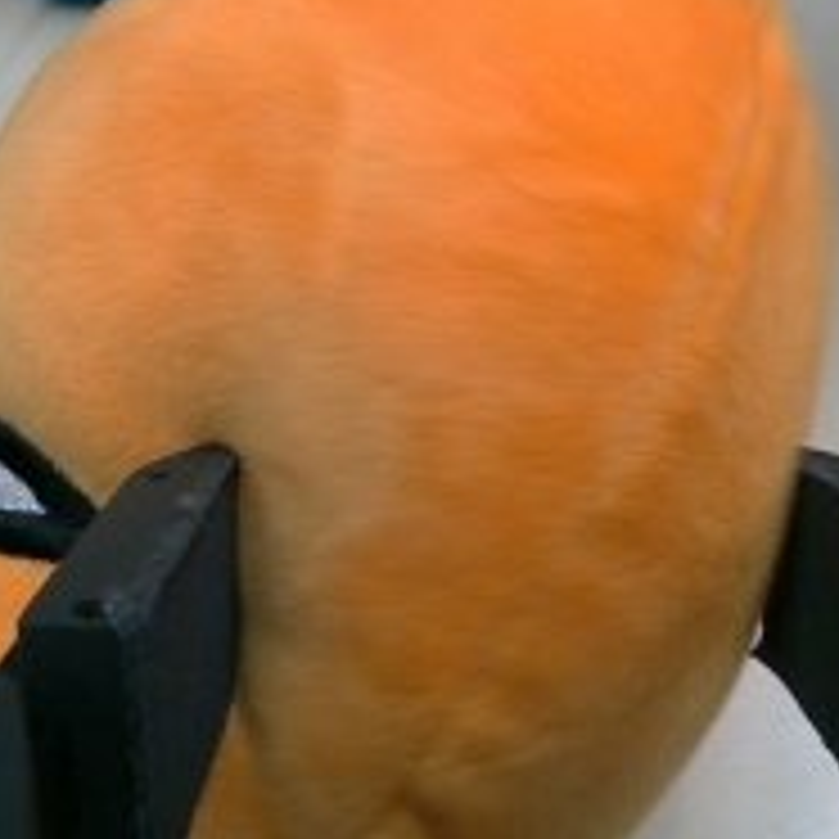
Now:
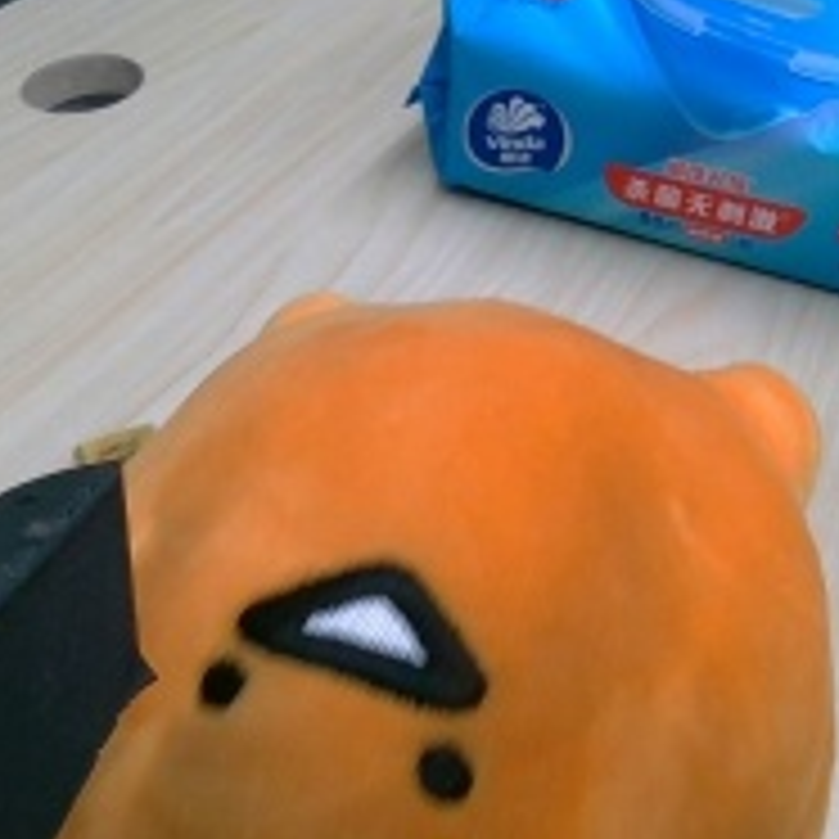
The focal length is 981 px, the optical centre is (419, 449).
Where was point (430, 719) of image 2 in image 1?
moved
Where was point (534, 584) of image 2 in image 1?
moved
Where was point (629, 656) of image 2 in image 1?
moved
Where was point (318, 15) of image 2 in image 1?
out of view
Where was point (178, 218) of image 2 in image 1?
out of view
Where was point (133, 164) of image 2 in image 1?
out of view
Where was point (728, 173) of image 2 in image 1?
out of view
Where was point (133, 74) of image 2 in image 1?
out of view
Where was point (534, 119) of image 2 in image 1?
out of view
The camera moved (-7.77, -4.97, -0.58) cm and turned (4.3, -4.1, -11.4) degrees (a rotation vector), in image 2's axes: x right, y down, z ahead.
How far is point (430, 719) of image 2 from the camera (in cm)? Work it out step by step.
Same point in image 1: it moved, so can't triangulate
Estimated depth ≈ 10.1 cm
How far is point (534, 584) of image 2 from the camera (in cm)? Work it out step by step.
Same point in image 1: it moved, so can't triangulate
Estimated depth ≈ 10.8 cm
